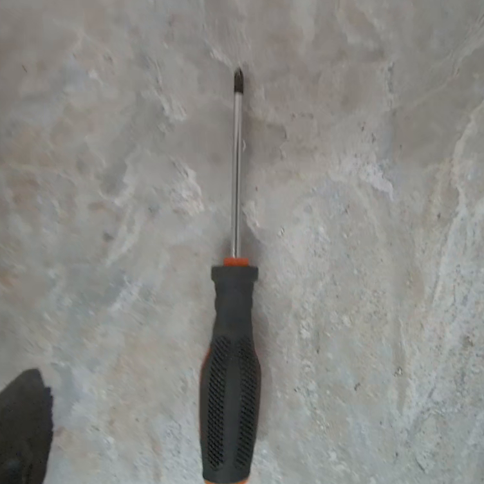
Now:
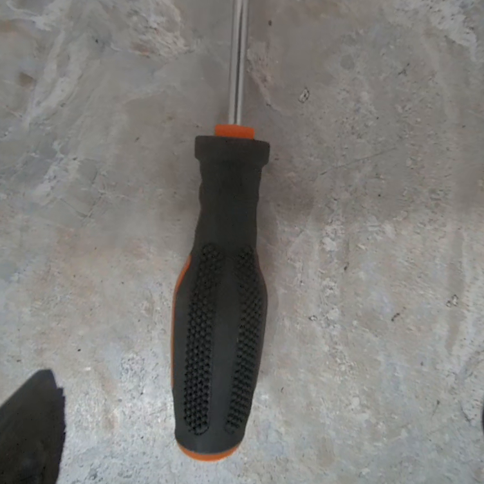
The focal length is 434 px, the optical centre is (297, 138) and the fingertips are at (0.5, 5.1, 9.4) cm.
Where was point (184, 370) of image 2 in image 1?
[206, 423]
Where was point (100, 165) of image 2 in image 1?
[152, 288]
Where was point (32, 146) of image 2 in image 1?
[110, 279]
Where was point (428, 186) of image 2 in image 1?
[371, 287]
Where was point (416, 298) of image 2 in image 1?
[371, 371]
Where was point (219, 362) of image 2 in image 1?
[229, 416]
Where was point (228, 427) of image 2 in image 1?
[237, 464]
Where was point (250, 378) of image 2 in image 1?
[251, 428]
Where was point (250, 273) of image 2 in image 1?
[248, 353]
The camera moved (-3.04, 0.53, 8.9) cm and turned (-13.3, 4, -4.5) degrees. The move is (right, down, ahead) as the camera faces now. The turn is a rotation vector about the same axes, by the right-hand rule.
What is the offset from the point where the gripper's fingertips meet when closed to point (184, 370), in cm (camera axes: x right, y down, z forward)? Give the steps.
In image 1: (206, 423)
Lens distortion: small, but non-square pixels can throw off triangulation
Depth by eye ≈ 13.2 cm
Right of the camera ≈ -3.4 cm
Down from the camera ≈ 6.6 cm
Offset = (right, down, depth) - fingertips = (-3.4, 6.6, 13.2) - (0.5, 5.1, 9.4) = (-3.9, 1.5, 3.8) cm
Between the fingers? no
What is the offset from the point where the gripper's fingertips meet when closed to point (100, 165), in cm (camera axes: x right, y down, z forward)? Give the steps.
In image 1: (152, 288)
Lens distortion: small
With the camera's turn undone = (152, 288) rotated by (13.3, -4, 4.5) degrees = (118, 172)
Shift in x = 118 - 100 = 18 px
Pixels from centre = 118 - 297 = -179 px
Depth = (focal length · move right - pixels from centre · move ahead) / shift = (434 · (-3.04) - (-179) · 8.9) / 18 = (-1319.36 - (-1593.1)) / 18 = 273.74 / 18 = 15.2 cm
Right of the camera = (x - centre x) · depth / focal length = (100 - 297) · 15.2 / 434 = -6.9 cm
Down from the camera = (y - centre y) · depth / focal length = (165 - 138) · 15.2 / 434 = 0.9 cm
Offset = (right, down, depth) - fingertips = (-6.9, 0.9, 15.2) - (0.5, 5.1, 9.4) = (-7.4, -4.2, 5.8) cm
Between the fingers? no
